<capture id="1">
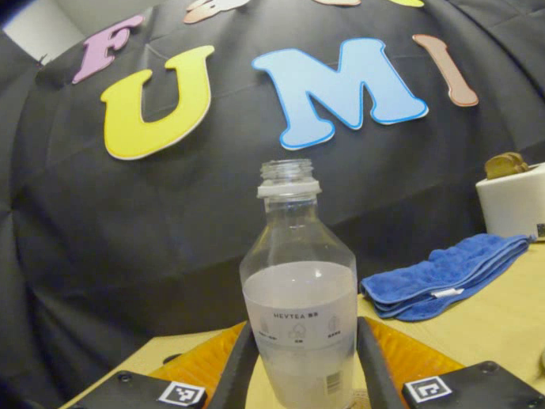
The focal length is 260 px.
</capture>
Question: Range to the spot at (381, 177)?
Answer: Approx. 498 millimetres

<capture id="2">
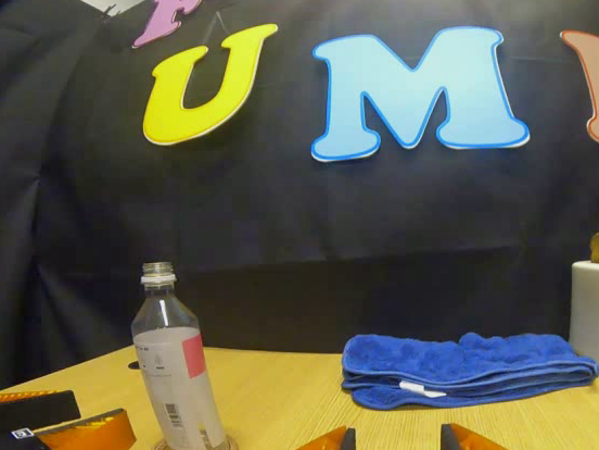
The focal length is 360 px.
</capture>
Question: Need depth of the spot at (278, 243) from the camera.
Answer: Approx. 660 millimetres

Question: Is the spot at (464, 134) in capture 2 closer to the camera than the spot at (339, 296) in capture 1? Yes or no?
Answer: No

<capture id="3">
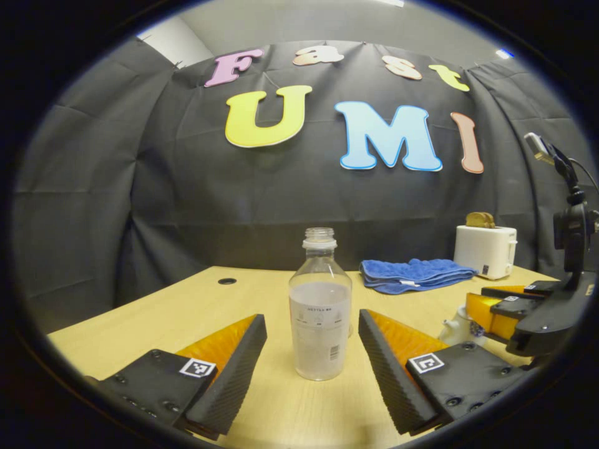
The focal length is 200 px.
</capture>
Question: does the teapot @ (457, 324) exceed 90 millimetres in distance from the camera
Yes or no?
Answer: Yes

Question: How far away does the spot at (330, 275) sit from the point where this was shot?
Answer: Approx. 171 millimetres

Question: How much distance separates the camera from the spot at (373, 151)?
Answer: Approx. 586 millimetres

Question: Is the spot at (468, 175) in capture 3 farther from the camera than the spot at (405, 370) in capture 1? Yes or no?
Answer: Yes

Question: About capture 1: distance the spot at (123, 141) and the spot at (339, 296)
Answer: Approx. 635 millimetres

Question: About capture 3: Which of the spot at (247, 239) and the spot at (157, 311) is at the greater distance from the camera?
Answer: The spot at (247, 239)

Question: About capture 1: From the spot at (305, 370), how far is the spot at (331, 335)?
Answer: Approx. 29 millimetres

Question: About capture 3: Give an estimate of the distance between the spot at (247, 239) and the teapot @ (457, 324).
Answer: Approx. 639 millimetres

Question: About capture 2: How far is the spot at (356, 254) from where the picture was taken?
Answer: Approx. 611 millimetres

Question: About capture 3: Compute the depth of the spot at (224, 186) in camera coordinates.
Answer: Approx. 662 millimetres

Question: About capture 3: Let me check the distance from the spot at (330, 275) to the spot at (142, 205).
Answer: Approx. 924 millimetres

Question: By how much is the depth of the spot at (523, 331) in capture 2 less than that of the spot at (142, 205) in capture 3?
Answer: 203 millimetres

